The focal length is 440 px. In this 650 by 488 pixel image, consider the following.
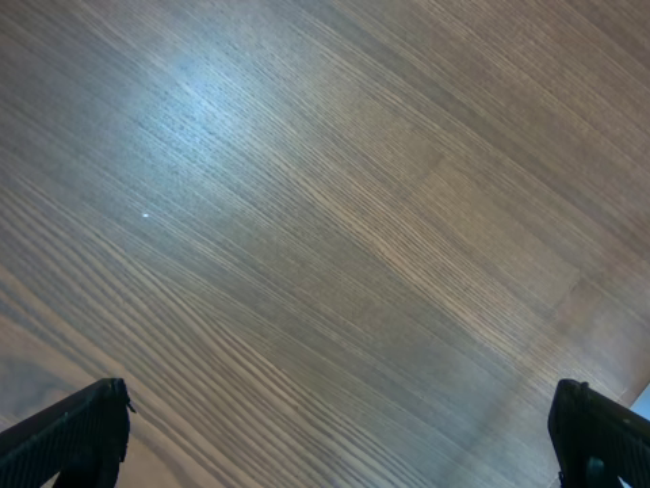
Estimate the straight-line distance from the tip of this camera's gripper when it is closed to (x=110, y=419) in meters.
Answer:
0.046

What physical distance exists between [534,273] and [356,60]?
0.235 meters

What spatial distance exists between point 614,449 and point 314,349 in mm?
298

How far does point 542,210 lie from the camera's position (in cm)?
37.3

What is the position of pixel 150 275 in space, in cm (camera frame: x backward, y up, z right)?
(-34.9, -2.5, -13.6)

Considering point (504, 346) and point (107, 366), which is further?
point (504, 346)

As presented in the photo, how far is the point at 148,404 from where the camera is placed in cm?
35.0

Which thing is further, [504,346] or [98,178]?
[504,346]

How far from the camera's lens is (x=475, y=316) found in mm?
370

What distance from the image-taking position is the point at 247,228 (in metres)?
0.354

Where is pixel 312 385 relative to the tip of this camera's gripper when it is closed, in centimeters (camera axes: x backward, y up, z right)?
(-26.5, -8.2, -1.3)

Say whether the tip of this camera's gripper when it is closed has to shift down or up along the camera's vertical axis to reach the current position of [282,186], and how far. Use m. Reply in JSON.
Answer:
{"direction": "up", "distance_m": 0.080}

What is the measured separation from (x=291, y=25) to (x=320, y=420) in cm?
32.3

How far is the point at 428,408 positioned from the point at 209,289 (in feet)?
0.681

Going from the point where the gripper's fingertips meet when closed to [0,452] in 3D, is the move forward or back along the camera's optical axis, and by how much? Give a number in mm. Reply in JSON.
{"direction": "back", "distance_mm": 31}

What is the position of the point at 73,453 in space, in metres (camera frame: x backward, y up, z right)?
(-0.079, -0.037, -0.044)

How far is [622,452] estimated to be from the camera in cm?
6.9

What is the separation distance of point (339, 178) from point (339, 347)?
0.455 feet

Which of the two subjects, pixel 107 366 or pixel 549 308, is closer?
pixel 107 366

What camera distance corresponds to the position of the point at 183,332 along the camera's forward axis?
0.351 m

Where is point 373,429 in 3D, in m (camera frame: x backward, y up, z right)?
(-0.364, -0.154, 0.040)

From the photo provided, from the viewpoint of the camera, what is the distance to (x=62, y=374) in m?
0.345

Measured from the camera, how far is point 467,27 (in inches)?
14.41

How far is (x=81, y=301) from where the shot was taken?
34.6 centimetres

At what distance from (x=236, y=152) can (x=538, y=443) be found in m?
0.358
